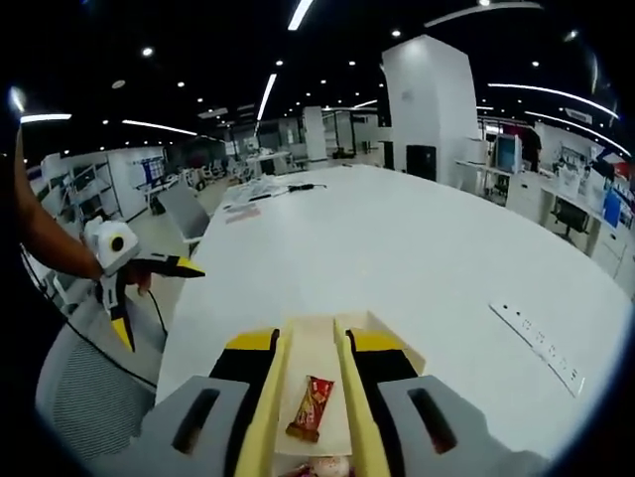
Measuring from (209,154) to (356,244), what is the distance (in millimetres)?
6594

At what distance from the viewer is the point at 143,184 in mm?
4708

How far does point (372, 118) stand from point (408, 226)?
615.0 centimetres

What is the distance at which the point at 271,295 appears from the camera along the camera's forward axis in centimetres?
39.2

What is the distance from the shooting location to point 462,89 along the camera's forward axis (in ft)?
6.072

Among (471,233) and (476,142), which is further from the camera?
(476,142)

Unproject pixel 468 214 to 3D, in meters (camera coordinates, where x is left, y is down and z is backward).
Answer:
(-0.560, -0.092, -0.609)

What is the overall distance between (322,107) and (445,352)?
6.472 m

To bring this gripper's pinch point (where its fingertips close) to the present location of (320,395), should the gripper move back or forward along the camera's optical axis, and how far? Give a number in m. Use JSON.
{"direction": "forward", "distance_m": 0.064}

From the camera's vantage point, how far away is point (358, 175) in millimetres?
1330

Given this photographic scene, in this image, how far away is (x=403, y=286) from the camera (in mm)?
365

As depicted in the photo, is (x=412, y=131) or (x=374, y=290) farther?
(x=412, y=131)

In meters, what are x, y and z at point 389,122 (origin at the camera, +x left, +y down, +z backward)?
(-1.259, -1.962, -2.981)

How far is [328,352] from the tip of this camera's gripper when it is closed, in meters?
0.169

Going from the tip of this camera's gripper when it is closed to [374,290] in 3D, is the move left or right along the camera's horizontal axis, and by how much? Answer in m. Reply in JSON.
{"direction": "right", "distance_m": 0.099}

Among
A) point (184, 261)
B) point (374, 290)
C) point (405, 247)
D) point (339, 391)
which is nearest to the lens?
point (339, 391)

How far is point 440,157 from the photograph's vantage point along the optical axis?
220.8 centimetres

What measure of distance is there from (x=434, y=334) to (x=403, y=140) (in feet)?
10.664

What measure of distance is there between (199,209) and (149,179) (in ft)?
18.648

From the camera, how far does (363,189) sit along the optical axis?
0.996 metres

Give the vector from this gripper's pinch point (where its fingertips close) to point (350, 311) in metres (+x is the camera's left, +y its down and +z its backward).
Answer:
(-0.049, 0.065, -0.205)

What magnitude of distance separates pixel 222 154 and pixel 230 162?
0.378 meters

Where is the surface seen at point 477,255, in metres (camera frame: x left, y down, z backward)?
(-0.398, 0.040, -0.398)

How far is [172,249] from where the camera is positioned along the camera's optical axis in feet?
8.571

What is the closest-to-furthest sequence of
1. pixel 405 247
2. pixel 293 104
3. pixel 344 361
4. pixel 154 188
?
pixel 344 361 → pixel 405 247 → pixel 154 188 → pixel 293 104

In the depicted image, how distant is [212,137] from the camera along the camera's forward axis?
17.617 ft

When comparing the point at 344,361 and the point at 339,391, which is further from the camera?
the point at 339,391
